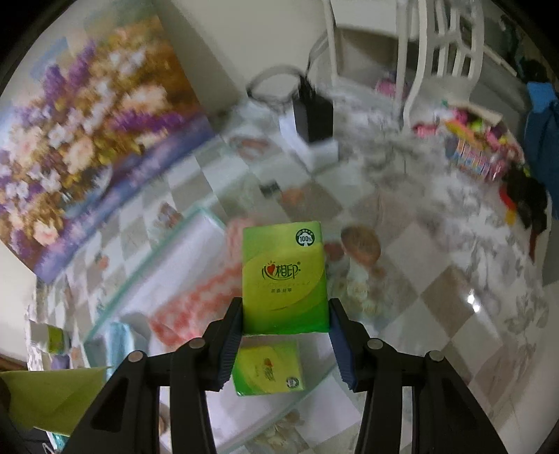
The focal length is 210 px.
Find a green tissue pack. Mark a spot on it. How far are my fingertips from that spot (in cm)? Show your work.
Where the fingertips would meet: pixel (284, 304), depth ≈ 12.9 cm
Green tissue pack: pixel (285, 276), depth ≈ 11.3 cm
Ahead = object depth − fingertip depth = 11.3 − 12.9 = -1.6 cm
Right of the fingertips ≈ 0.0 cm
Down from the fingertips ≈ -2.0 cm
Total distance = √(ahead² + right² + down²) = √((-1.6)² + 0.0² + (-2.0)²) = 2.6 cm
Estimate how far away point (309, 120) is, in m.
0.225
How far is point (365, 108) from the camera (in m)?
0.343
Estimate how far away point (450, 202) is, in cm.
23.0
